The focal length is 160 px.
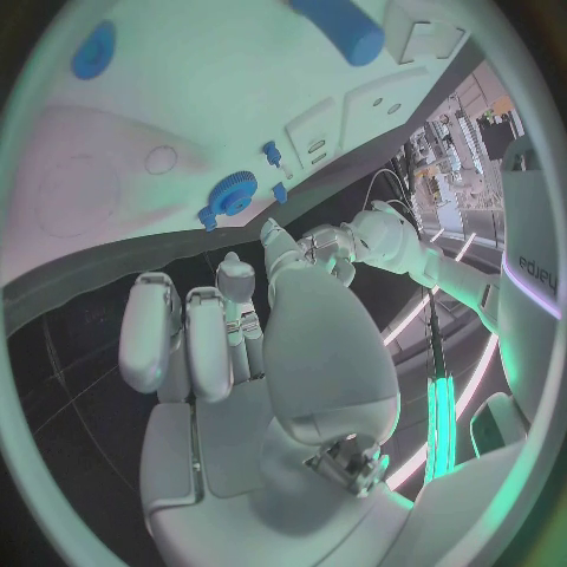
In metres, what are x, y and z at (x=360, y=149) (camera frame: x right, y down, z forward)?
(0.165, -0.214, 0.250)

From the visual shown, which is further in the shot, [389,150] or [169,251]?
[389,150]

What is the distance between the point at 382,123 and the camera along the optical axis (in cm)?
16.0

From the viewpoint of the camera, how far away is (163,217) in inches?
5.52

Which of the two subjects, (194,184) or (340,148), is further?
(340,148)

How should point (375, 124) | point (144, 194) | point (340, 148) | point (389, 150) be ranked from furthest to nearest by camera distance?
point (389, 150) → point (340, 148) → point (375, 124) → point (144, 194)

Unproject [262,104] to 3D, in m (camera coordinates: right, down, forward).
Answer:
(-0.011, -0.102, 0.086)

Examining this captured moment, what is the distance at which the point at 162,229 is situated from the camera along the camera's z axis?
0.521ft

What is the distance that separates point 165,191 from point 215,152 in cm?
5.1

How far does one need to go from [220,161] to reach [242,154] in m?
0.023

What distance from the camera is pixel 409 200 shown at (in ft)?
1.809

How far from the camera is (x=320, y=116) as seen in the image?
11.4 centimetres

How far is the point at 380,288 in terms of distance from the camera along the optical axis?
1.200 metres

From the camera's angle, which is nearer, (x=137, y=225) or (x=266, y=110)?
(x=266, y=110)

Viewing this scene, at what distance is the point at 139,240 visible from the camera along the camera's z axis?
14.6 cm

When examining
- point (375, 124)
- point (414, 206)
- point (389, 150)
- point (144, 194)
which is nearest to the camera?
point (144, 194)

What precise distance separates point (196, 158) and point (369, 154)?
1.269ft

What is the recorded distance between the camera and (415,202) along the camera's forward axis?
21.43 inches

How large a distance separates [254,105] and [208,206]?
4.81 inches

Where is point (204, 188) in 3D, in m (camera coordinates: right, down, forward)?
(-0.076, -0.079, 0.145)

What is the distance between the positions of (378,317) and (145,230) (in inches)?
61.14

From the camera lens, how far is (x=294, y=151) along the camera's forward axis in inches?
6.79

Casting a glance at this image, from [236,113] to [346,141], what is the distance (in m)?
0.179
